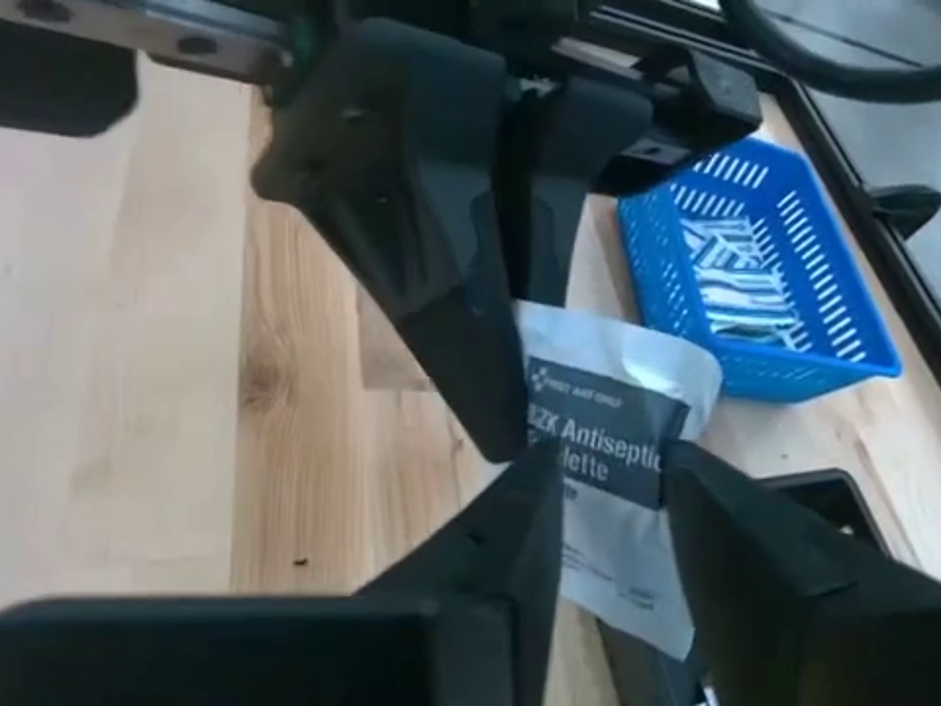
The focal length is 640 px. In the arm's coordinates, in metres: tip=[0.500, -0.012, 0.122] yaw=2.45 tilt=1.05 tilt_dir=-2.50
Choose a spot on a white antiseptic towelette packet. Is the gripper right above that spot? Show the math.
White antiseptic towelette packet: at (602, 461)
Going straight down, the gripper lands at: (613, 463)
Error right in the picture ~ 0.001 m
Error up in the picture ~ 0.002 m
Picture right, in the arm's axes = (cos(yaw), sin(yaw)) = (cos(2.45), sin(2.45)) = (-0.770, 0.638)
Picture up, in the arm's axes = (-sin(yaw), cos(yaw)) = (-0.638, -0.770)
Move = error right * picture right + error up * picture up = 0.001 * (-0.770, 0.638) + 0.002 * (-0.638, -0.770) = (-0.002, -0.001) m
Target = tip + move = (0.500, -0.012) + (-0.002, -0.001) = (0.498, -0.013) m
Length of the move = sqrt((-0.002)**2 + (-0.001)**2) = 0.002 m
Lined up (within 0.02 m)? 0.002 < 0.02, so yes
